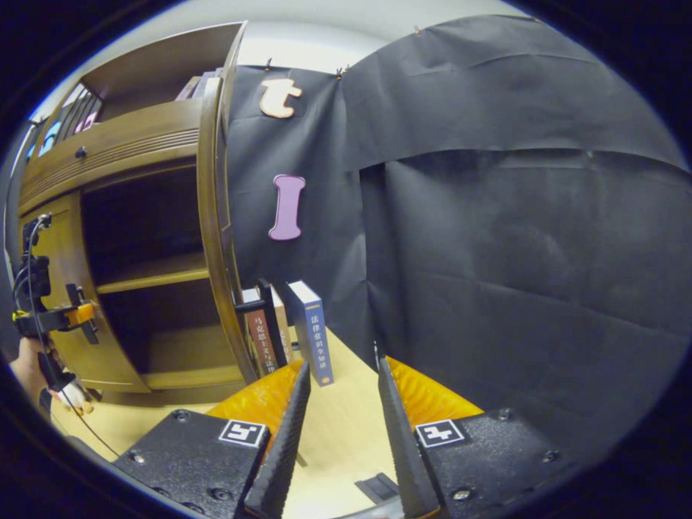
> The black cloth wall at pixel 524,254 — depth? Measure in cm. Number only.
49.0
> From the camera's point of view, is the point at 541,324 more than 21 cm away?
Yes.
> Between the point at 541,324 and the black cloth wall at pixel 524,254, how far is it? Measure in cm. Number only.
21.1
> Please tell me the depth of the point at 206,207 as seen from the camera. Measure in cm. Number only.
13.1
